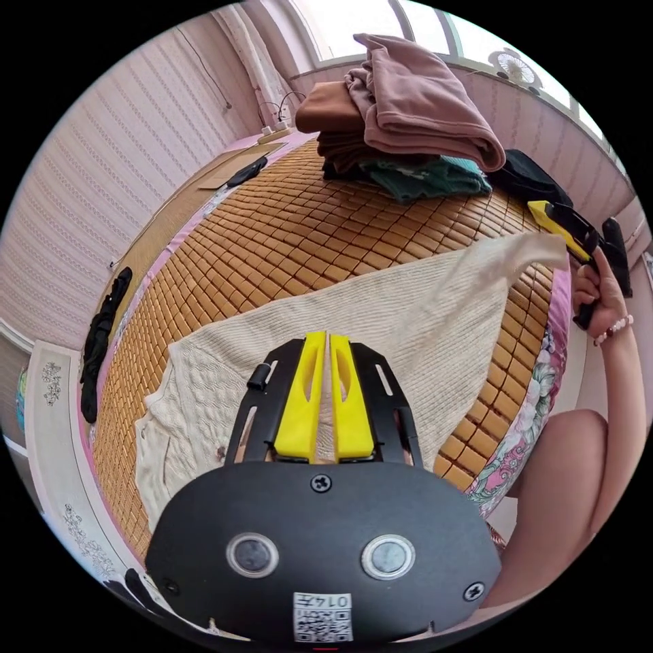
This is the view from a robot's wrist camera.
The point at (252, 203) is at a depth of 0.46 meters.
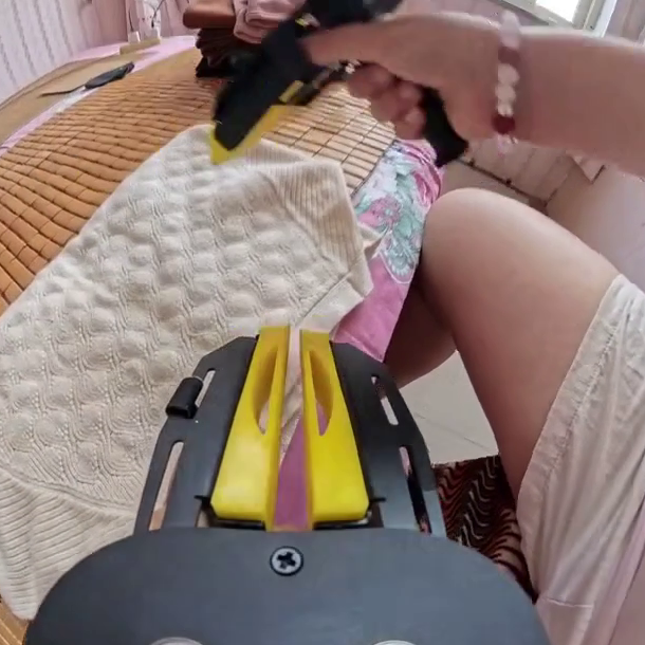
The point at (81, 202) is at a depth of 0.34 meters.
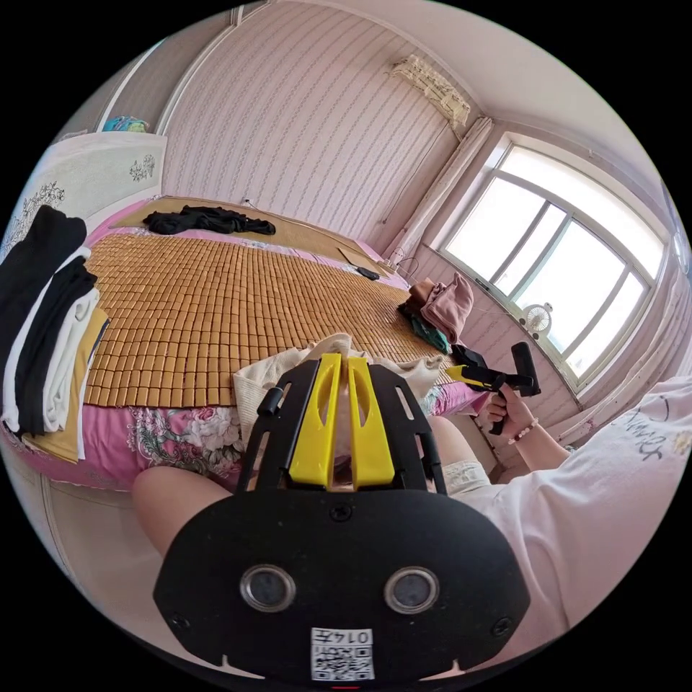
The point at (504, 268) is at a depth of 1.71 meters.
